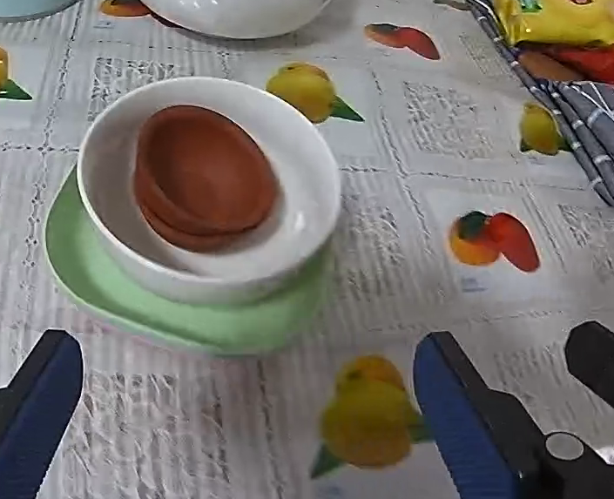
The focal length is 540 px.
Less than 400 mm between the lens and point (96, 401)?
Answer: Yep.
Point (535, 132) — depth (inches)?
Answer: Roughly 18.3 in.
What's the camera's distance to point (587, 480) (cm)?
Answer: Depth: 7.3 cm.
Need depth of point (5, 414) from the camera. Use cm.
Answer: Roughly 7.9 cm from the viewpoint.
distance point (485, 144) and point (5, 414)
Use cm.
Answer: Roughly 42.5 cm in a straight line.
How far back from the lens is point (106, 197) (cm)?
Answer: I'd say 22.3 cm.
